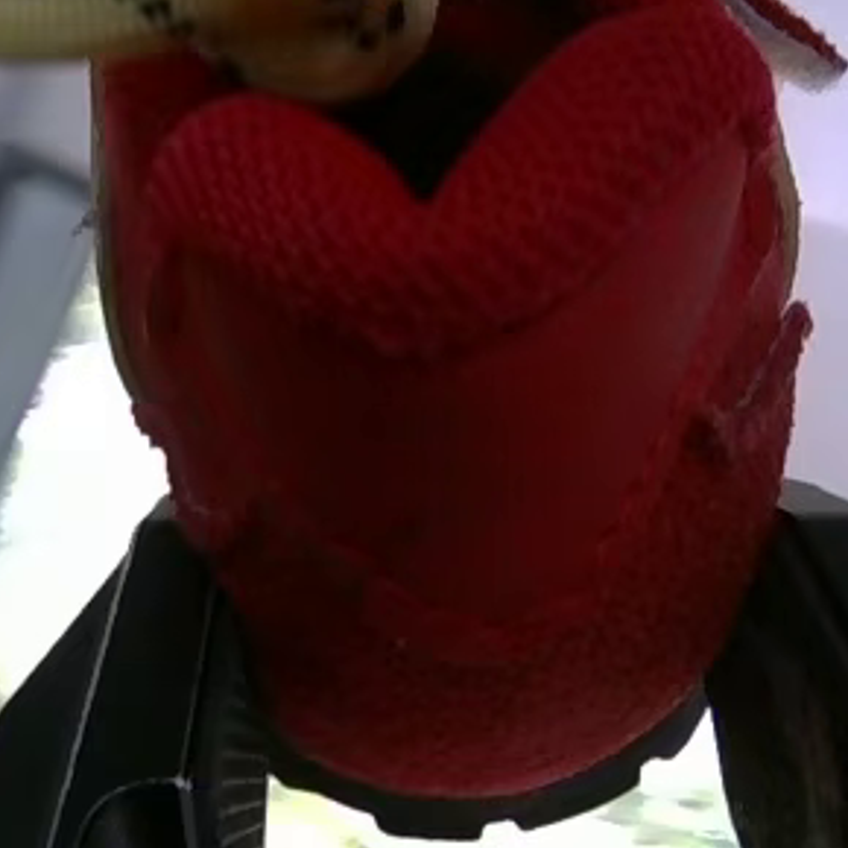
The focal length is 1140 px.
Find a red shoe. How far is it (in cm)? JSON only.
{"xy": [460, 334], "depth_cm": 6.2}
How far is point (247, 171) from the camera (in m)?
0.06
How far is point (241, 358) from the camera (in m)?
0.07
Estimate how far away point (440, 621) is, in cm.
7.4
